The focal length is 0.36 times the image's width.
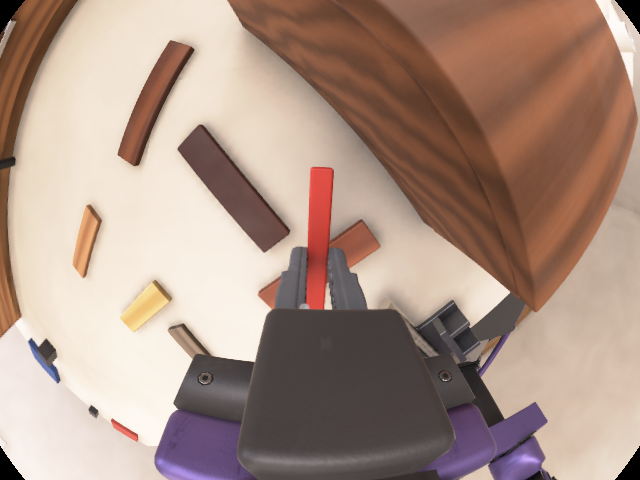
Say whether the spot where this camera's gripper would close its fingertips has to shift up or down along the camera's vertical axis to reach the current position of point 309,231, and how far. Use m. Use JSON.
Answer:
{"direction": "up", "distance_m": 0.018}

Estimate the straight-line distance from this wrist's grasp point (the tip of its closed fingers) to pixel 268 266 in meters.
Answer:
0.091

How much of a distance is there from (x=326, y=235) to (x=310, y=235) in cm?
1.1

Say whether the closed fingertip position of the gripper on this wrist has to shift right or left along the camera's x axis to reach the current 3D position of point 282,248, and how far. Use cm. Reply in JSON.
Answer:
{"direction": "left", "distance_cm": 3.7}

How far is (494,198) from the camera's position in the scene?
0.068 metres

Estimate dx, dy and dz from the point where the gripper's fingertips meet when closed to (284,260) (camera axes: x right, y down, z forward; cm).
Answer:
(-3.5, 0.9, 7.1)

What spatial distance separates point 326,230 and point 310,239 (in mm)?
12

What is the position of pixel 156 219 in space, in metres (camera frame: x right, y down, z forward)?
(-0.187, -0.023, 0.215)

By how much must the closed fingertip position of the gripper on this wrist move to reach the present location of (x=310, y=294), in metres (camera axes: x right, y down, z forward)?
(-0.005, 0.029, 0.003)

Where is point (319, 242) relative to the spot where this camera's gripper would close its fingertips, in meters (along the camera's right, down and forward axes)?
(0.002, -0.011, -0.012)

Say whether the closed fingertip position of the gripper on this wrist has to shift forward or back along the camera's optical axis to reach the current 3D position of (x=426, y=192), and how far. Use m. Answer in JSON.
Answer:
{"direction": "back", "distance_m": 0.023}

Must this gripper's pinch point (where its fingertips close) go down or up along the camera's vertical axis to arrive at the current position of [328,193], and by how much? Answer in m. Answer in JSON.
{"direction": "up", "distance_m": 0.043}

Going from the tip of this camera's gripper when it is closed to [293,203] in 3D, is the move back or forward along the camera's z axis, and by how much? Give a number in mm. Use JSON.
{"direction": "forward", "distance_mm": 49}

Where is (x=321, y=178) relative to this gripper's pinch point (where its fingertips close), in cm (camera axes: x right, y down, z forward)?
(0.3, -5.1, -2.7)

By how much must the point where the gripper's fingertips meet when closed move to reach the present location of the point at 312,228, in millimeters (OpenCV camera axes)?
(-3, -20, -16)

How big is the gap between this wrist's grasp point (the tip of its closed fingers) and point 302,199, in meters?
0.072

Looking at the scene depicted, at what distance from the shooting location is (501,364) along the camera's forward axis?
1279mm

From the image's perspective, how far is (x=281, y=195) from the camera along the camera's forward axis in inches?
8.41

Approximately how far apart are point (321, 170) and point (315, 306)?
0.103 metres

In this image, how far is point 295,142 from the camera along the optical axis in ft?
0.642
